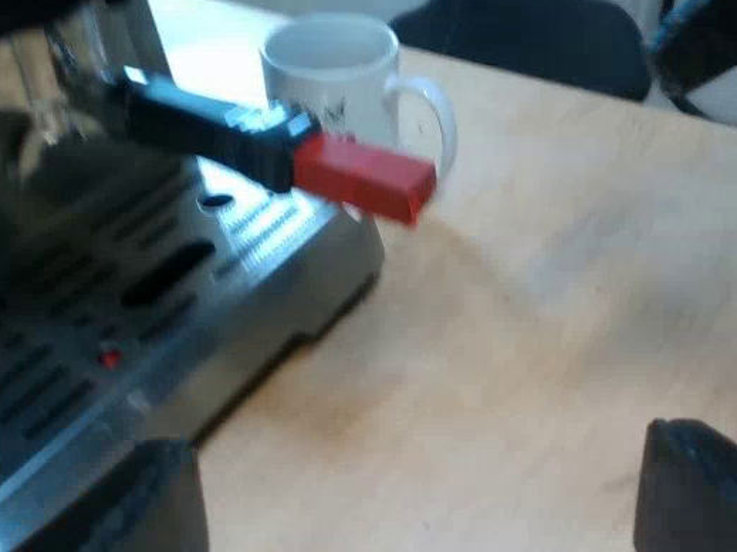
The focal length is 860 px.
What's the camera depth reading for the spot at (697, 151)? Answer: 585 mm
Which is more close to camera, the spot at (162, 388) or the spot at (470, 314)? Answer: the spot at (162, 388)
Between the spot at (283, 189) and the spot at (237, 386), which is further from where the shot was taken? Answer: the spot at (237, 386)
